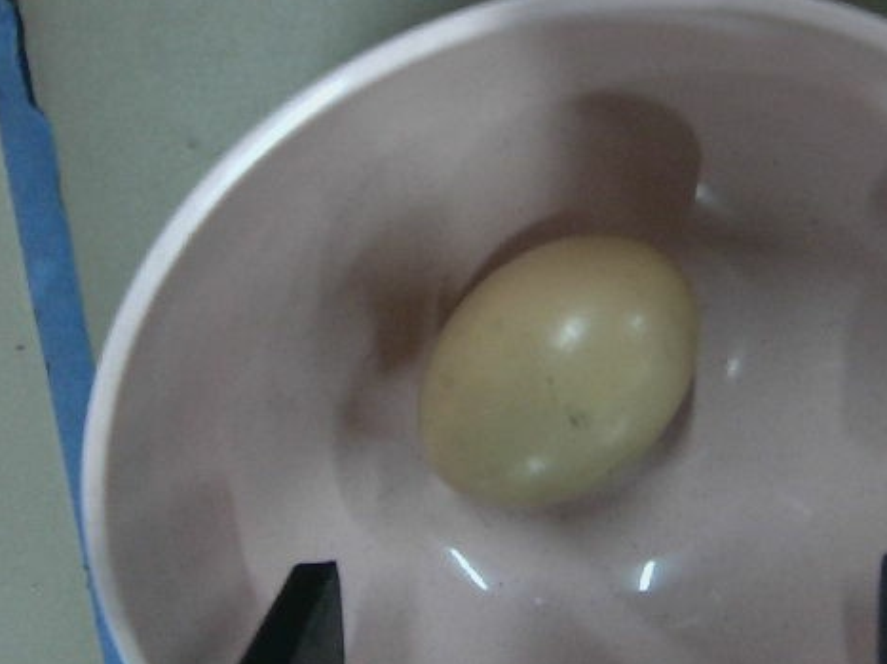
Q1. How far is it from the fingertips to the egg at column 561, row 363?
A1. roughly 4.3 cm

